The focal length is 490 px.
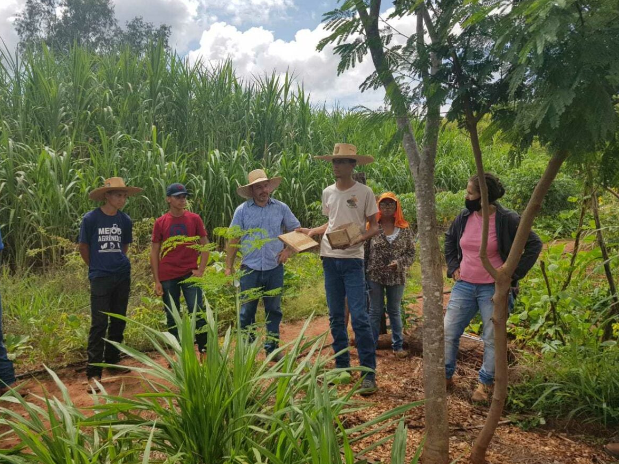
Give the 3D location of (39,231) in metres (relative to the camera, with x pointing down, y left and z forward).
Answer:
(0.00, 3.42, 6.16)

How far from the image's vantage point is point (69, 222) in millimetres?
6334

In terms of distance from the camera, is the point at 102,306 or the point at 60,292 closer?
the point at 102,306

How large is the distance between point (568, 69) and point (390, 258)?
2.82 metres

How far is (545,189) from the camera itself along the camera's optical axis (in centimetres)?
209

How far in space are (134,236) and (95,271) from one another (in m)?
2.25

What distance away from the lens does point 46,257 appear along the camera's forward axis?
20.8ft

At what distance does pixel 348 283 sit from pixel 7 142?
5734 mm

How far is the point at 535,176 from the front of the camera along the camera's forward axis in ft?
30.5

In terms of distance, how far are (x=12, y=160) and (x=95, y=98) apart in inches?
95.8

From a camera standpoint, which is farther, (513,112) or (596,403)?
(596,403)

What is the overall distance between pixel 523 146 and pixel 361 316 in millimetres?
1967

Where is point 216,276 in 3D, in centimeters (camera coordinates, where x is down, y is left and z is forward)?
(27, 56, 291)

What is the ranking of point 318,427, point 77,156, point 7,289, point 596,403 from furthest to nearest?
point 77,156
point 7,289
point 596,403
point 318,427

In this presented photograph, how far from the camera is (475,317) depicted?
16.0 feet

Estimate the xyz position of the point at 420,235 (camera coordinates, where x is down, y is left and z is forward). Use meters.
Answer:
(0.02, -0.56, 2.45)

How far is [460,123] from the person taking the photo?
2138 millimetres

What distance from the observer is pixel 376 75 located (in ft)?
7.22

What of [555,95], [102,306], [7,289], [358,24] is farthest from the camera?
[7,289]

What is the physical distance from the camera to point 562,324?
396cm

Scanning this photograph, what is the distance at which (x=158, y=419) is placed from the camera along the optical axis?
86.9 inches

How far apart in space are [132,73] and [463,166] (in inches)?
293

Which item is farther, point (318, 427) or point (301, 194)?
point (301, 194)
